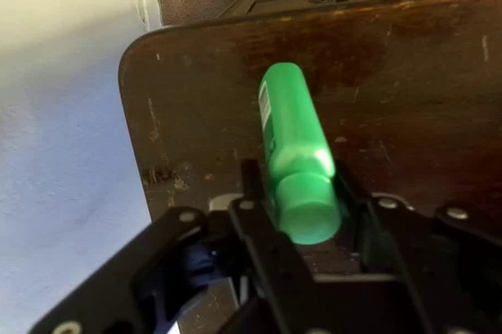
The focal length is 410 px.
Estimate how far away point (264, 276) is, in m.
0.09
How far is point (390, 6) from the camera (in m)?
0.20
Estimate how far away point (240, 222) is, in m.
0.12
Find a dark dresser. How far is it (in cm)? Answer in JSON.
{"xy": [447, 74], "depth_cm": 20.5}
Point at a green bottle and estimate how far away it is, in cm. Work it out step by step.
Pixel: (294, 124)
Edges: (265, 158), (329, 149)
Span in the image = sqrt((329 - 265)**2 + (158 - 149)**2) = 65 px
Physical span ~ 2.5 cm
Distance = focal length * physical span / span in the image = 410 * 2.5 / 65 = 15.8 cm
